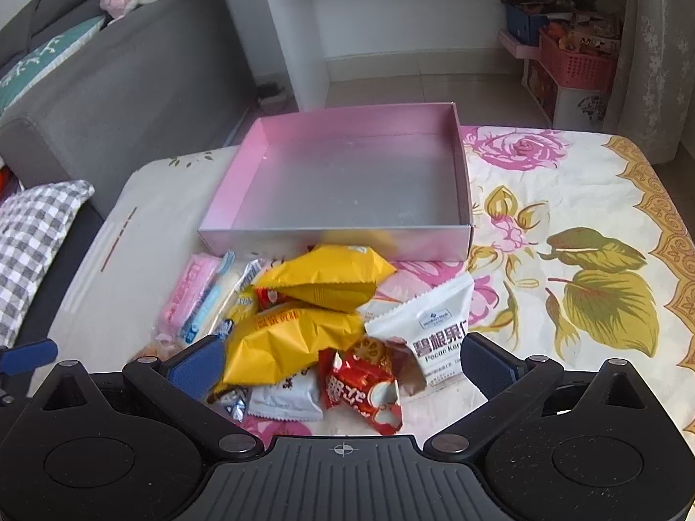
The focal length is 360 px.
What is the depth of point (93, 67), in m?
0.474
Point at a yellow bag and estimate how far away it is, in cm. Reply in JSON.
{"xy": [334, 277], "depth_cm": 22.0}
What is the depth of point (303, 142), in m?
0.459
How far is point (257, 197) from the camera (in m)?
0.410
